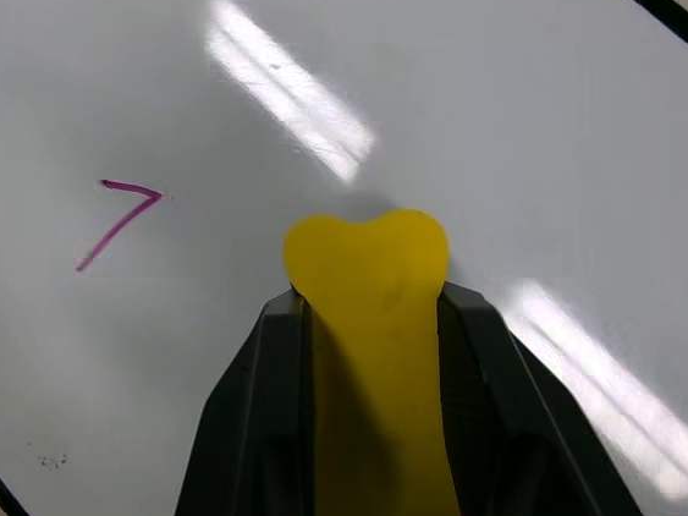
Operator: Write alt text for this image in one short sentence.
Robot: A black gripper holds a yellow object over a shiny whitish surface with a handwritten mark.
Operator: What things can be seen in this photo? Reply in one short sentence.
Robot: A yellow object with a two-lobed end between black gripper jaws, a glossy pale surface with light reflections, and a purplish-pink pen mark.
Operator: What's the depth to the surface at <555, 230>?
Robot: 0.118 m
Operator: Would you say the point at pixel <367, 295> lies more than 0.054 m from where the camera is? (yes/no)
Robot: yes
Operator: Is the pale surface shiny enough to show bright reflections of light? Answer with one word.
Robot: Yes
